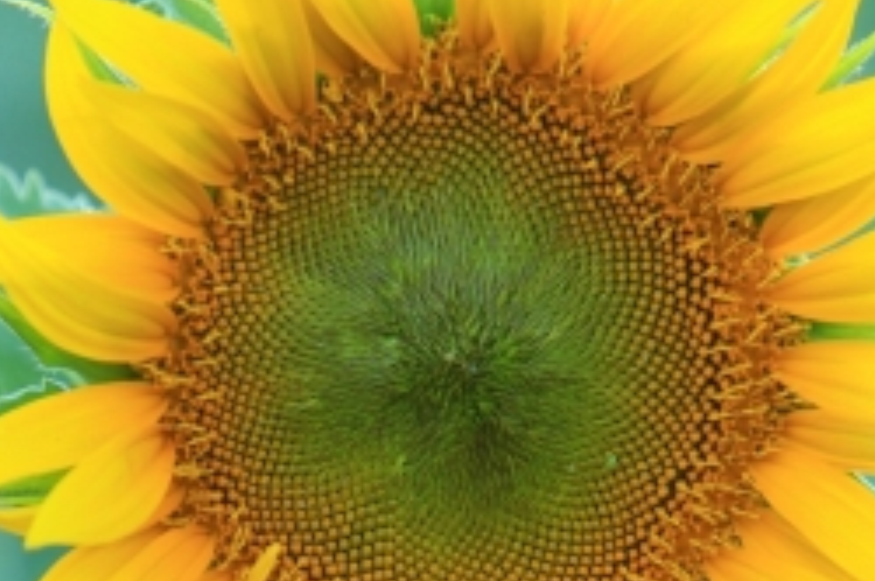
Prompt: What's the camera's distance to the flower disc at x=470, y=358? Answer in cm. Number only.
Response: 63.8

